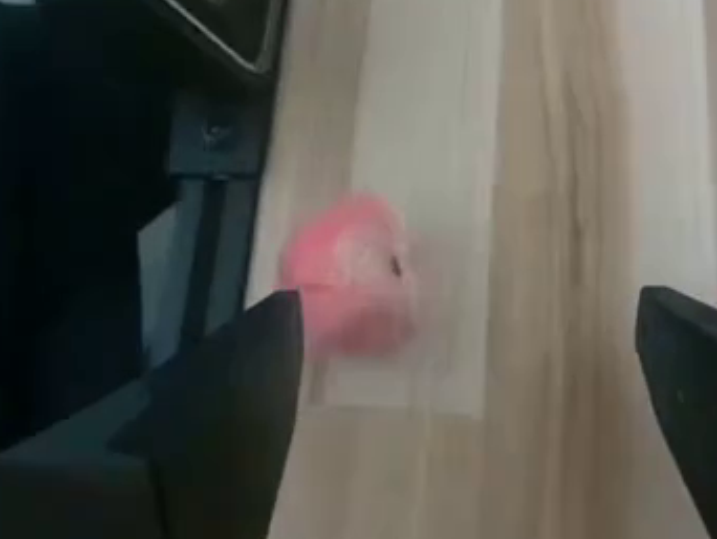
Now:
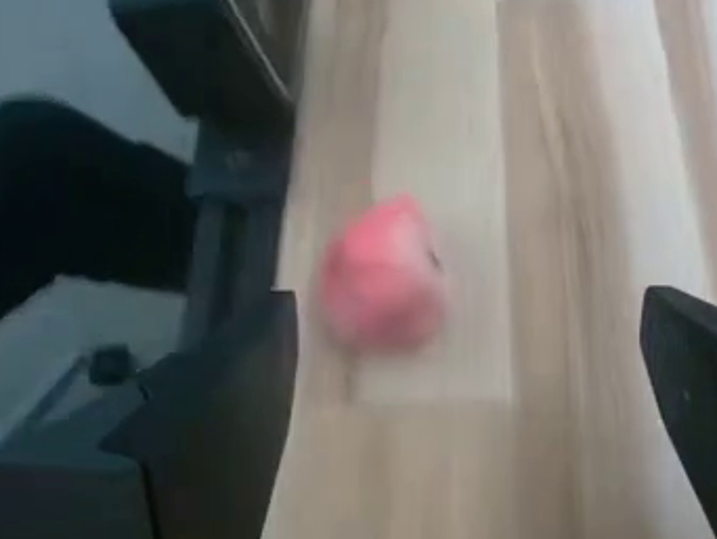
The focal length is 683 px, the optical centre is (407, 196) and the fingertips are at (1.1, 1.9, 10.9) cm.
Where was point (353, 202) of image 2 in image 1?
[331, 183]
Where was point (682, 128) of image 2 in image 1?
[712, 98]
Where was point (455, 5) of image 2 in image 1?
out of view
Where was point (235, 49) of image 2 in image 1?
[173, 34]
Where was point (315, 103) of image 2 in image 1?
[298, 64]
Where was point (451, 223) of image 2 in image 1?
[433, 208]
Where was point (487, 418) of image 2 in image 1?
[461, 427]
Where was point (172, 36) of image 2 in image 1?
[100, 20]
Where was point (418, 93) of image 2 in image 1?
[408, 51]
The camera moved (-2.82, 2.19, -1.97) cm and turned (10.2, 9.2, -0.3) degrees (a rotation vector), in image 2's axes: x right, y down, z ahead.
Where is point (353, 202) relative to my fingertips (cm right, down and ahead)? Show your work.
Match in image 1: (331, 183)
Lens distortion: small
Without the rotation = (331, 183) rotated by (-10.2, -9.2, 0.3) degrees = (215, 307)
Shift in x = 215 - 353 = -138 px
Pixels from centre = 215 - 407 = -192 px
Depth = (focal length * move right - pixels from centre * move ahead) / shift = (683 * (-2.82) - (-192) * (-1.97)) / (-138) = (-1926.06 - 378.24) / (-138) = -2304.3 / (-138) = 16.7 cm
Right of the camera = (x - centre x) * depth / focal length = (353 - 407) * 16.7 / 683 = -1.3 cm
Down from the camera = (y - centre y) * depth / focal length = (202 - 196) * 16.7 / 683 = 0.1 cm
From the fingertips = (right, down, depth) - fingertips = (-1.3, 0.1, 16.7) - (1.1, 1.9, 10.9) = (-2.4, -1.8, 5.8) cm
Would the fingertips close on that exact spot? no
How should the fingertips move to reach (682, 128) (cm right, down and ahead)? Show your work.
Match in image 1: (712, 98)
Lens distortion: small
Without the rotation = (712, 98) rotated by (-10.2, -9.2, 0.3) degrees = (586, 224)
Shift in x = 586 - 682 = -96 px
Pixels from centre = 586 - 407 = 179 px
Depth = (focal length * move right - pixels from centre * move ahead) / shift = (683 * (-2.82) - 179 * (-1.97)) / (-96) = (-1926.06 - (-352.63)) / (-96) = -1573.43 / (-96) = 16.4 cm
Right of the camera = (x - centre x) * depth / focal length = (682 - 407) * 16.4 / 683 = 6.6 cm
Down from the camera = (y - centre y) * depth / focal length = (128 - 196) * 16.4 / 683 = -1.6 cm
From the fingertips = (right, down, depth) - fingertips = (6.6, -1.6, 16.4) - (1.1, 1.9, 10.9) = (5.5, -3.5, 5.5) cm
Would the fingertips close on that exact spot? no
